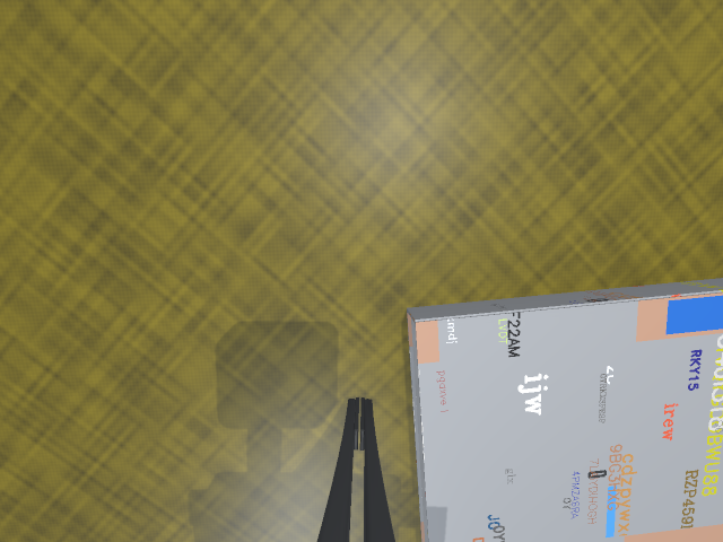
The book lies roughly 11.1 centimetres from the fingertips.
The remaining forward travel before the fingers are even with point (345, 12) is 1.2 centimetres.
Aligning the TCP with point (281, 481) requires a shift to the left.
